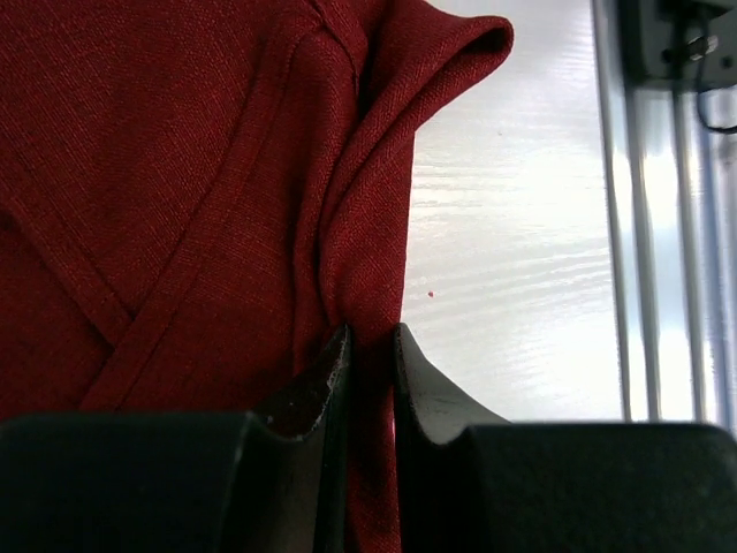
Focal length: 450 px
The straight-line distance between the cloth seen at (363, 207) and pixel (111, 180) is 7 cm.
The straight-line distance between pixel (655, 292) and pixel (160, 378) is 21 cm.
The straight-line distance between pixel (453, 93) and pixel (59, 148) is 12 cm.
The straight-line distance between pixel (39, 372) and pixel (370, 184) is 11 cm.
